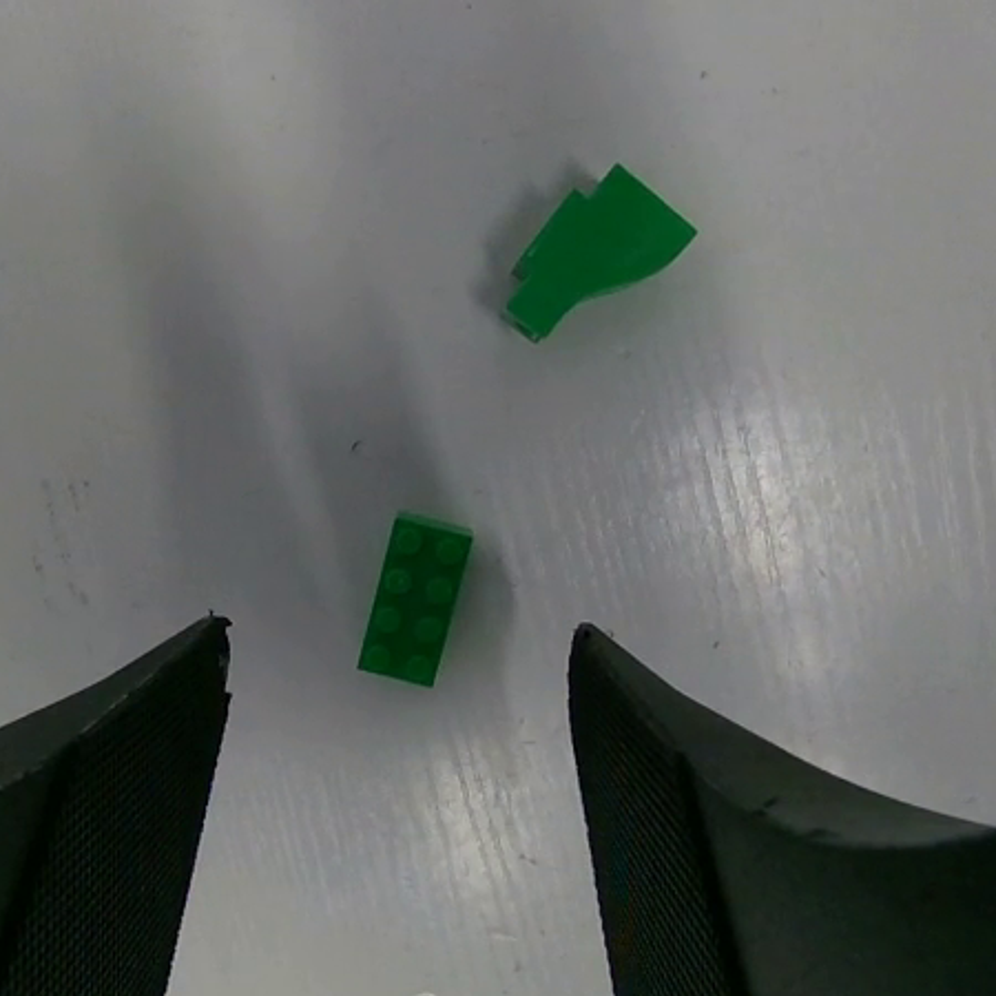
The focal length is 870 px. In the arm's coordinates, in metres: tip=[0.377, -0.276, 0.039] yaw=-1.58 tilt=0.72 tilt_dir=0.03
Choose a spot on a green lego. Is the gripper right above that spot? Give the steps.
Green lego: pixel (614, 237)
Where the gripper would land: (405, 609)
Gap right in the picture ≈ 0.036 m
Gap up in the picture ≈ 0.069 m
Picture right, in the arm's axes = (cos(yaw), sin(yaw)) = (cos(-1.58), sin(-1.58)) = (-0.009, -1.000)
Picture up, in the arm's axes = (-sin(yaw), cos(yaw)) = (1.000, -0.009)
Move = gap right × picture right + gap up × picture up = 0.036 × (-0.009, -1.000) + 0.069 × (1.000, -0.009) = (0.069, -0.037) m
Goal = tip + move = (0.377, -0.276) + (0.069, -0.037) = (0.446, -0.313) m
Distance to move = √(0.069² + (-0.037)²) = 0.078 m
Lined up (within 0.02 m)? 0.078 ≥ 0.02, so no
